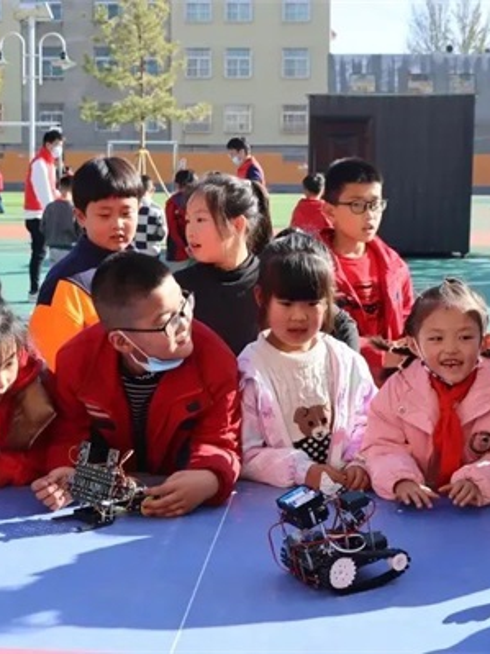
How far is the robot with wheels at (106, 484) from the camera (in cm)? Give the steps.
Edge pixels: (91, 443), (92, 525)
True size ≈ 20.9 cm
Size in the image = sqrt((92 - 91)^2 + (525 - 443)^2) = 82 px
Focal length ≈ 1030 px
Depth = focal length * true size / size in the image = 1030 * 20.9 / 82 = 262.5 cm
